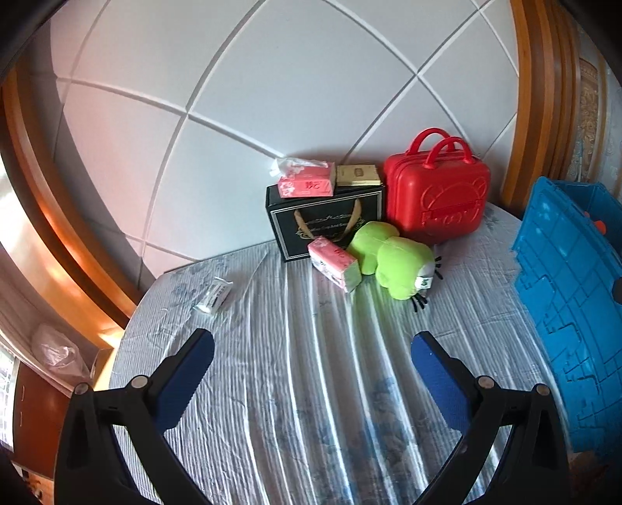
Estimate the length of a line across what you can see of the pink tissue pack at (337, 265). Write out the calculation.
Actual size: about 14.6 cm
Edges: (310, 242), (359, 283)
Size in the image = sqrt((359 - 310)^2 + (283 - 242)^2) = 64 px
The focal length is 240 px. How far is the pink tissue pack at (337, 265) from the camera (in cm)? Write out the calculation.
Depth = focal length * actual size / size in the image = 240 * 14.6 / 64 = 54.8 cm
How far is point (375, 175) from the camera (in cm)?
53.2
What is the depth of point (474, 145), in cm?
61.5
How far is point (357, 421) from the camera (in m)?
0.349
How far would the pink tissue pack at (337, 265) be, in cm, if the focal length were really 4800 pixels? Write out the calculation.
Depth = focal length * actual size / size in the image = 4800 * 14.6 / 64 = 1095.0 cm
